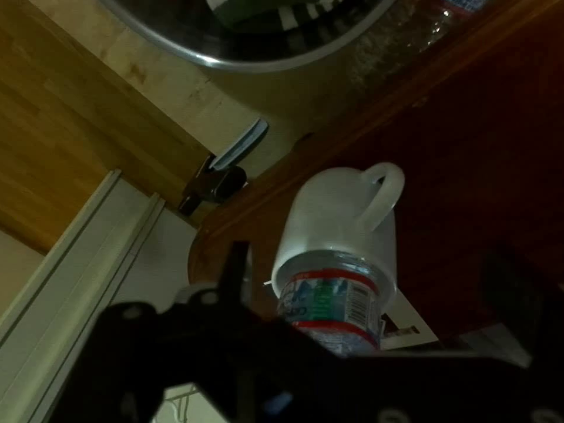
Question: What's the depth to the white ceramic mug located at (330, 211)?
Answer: 285 mm.

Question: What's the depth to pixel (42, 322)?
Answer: 1445 mm.

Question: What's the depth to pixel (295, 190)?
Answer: 364 mm.

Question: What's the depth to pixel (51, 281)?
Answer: 1531 mm.

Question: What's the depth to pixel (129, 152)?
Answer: 1807 mm.

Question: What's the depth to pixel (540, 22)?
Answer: 246 mm.

